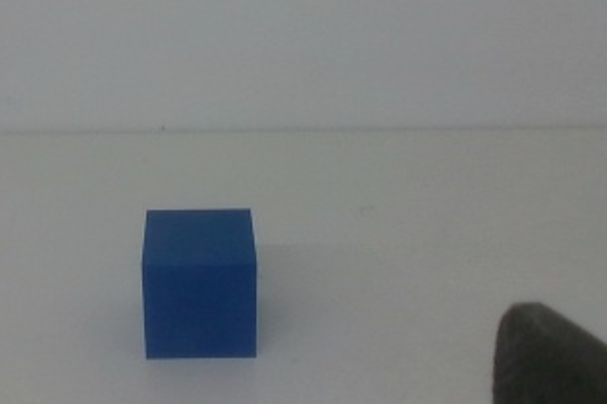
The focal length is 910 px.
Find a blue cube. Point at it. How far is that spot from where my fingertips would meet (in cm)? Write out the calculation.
Where the fingertips would meet: at (230, 385), depth ≈ 11.9 cm
Blue cube: at (197, 241), depth ≈ 41.7 cm
Ahead = object depth - fingertip depth = 41.7 - 11.9 = 29.8 cm
Right of the fingertips ≈ -0.5 cm
Down from the fingertips ≈ 1.1 cm
Straight-line distance = sqrt(ahead^2 + right^2 + down^2) = sqrt(29.8^2 + (-0.5)^2 + 1.1^2) = 29.8 cm
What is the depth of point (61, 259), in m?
0.507
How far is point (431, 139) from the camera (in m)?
0.642
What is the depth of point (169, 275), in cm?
40.1
